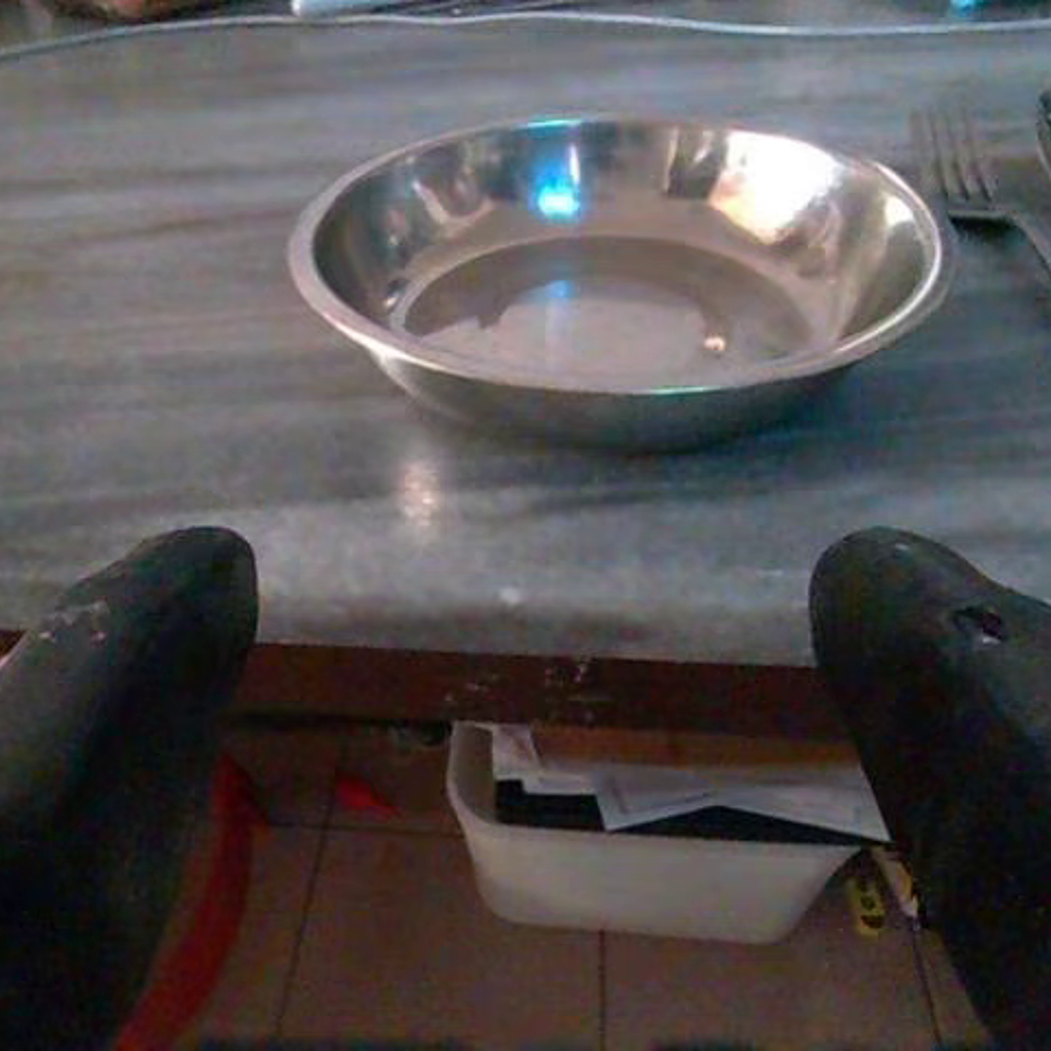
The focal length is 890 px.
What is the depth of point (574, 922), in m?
0.832
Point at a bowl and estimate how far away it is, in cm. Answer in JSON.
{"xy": [620, 266], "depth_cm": 23.8}
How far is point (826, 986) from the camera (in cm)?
77.4
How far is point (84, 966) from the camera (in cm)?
6.5
